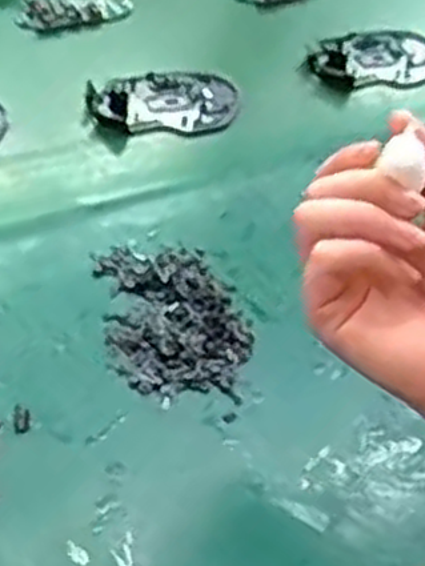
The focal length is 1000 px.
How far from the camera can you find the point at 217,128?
75.3 centimetres

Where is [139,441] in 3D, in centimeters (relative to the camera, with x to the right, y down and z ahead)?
(-3.9, 8.4, 52.8)

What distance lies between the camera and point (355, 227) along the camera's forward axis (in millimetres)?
417

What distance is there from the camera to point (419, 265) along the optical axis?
0.424 meters

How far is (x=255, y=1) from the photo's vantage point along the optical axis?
889 mm

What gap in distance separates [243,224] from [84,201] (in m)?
0.107

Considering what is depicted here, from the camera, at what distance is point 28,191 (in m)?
0.670

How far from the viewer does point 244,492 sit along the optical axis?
0.522 m

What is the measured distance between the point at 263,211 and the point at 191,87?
0.145 meters

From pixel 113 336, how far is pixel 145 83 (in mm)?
266

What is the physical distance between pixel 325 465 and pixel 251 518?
5.3 centimetres

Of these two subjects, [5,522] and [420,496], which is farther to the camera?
[420,496]

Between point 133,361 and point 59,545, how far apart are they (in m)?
0.121

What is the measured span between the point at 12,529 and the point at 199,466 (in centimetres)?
10.6

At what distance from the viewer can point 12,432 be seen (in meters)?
0.515

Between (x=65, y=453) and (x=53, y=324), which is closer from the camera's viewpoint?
(x=65, y=453)

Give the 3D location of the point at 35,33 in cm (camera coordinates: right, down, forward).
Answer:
(-14.4, -20.2, 80.1)

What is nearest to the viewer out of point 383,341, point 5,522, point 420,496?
point 383,341

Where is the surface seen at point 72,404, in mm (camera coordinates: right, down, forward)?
(-76, 66, 534)

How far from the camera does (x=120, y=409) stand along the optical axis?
539mm

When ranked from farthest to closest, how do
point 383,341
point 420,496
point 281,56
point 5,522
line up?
1. point 281,56
2. point 420,496
3. point 5,522
4. point 383,341

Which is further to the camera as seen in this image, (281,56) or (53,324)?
(281,56)

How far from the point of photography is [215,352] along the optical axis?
57.4cm
